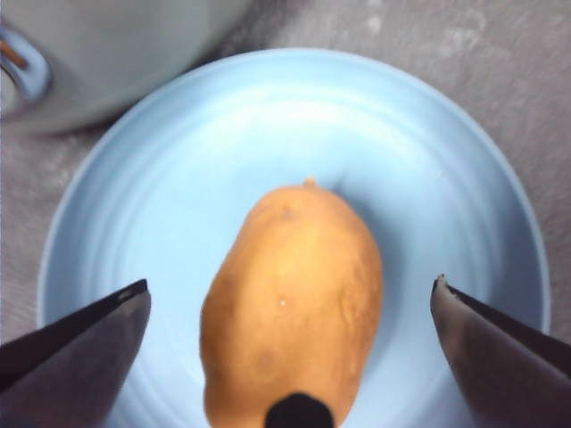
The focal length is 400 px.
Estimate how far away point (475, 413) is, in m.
0.109
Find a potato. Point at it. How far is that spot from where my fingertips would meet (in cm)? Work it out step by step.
Where the fingertips would meet: pixel (292, 290), depth ≈ 13.4 cm
Potato: pixel (294, 303), depth ≈ 12.2 cm
Ahead = object depth - fingertip depth = 12.2 - 13.4 = -1.2 cm
Right of the fingertips ≈ 0.1 cm
Down from the fingertips ≈ 0.2 cm
Distance = √(ahead² + right² + down²) = √((-1.2)² + 0.1² + 0.2²) = 1.2 cm
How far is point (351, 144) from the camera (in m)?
0.194
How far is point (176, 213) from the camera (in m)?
0.195
